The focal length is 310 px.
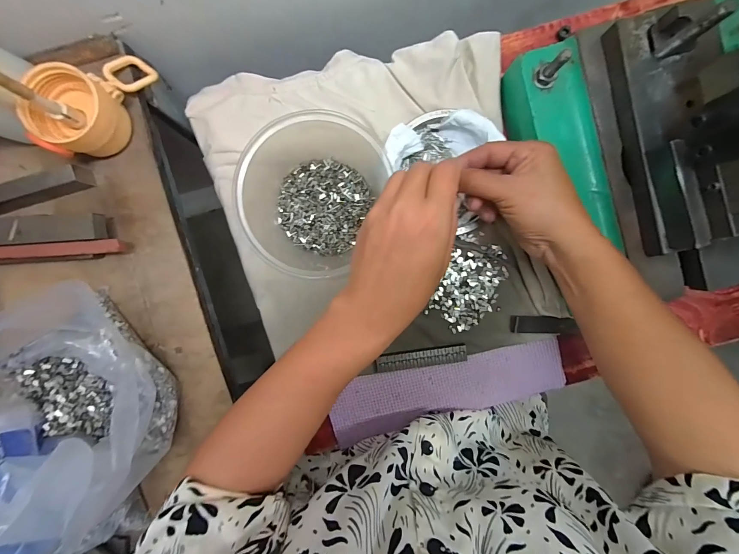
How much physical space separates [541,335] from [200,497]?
34.7 centimetres

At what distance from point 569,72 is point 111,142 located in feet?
1.387

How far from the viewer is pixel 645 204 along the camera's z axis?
27.5 cm

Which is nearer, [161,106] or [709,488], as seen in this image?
[709,488]

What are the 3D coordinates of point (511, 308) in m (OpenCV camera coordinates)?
(0.157, 0.035, 0.347)

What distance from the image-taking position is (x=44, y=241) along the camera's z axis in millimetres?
293

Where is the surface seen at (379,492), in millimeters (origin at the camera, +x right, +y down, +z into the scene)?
(7, 159, 232)

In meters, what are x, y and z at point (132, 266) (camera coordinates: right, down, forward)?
(-0.239, -0.010, 0.318)

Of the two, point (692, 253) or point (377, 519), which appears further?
point (692, 253)

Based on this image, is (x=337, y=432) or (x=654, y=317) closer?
(x=654, y=317)

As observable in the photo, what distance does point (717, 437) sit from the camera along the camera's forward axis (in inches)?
8.48

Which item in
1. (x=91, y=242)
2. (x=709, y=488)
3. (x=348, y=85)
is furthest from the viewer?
(x=348, y=85)

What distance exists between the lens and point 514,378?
360 mm

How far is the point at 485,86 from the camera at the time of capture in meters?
0.325

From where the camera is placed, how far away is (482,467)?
11.39 inches

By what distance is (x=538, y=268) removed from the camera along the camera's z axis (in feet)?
1.064

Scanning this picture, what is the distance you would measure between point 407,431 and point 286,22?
647 millimetres

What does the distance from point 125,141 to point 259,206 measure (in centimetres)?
13.6

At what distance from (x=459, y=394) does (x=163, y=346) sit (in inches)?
12.72

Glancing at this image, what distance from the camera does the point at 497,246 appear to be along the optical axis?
0.345 metres

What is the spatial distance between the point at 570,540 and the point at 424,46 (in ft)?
1.458

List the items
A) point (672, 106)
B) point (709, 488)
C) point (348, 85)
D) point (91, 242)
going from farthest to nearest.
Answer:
point (348, 85), point (91, 242), point (672, 106), point (709, 488)

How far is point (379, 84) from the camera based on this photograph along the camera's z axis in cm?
33.7
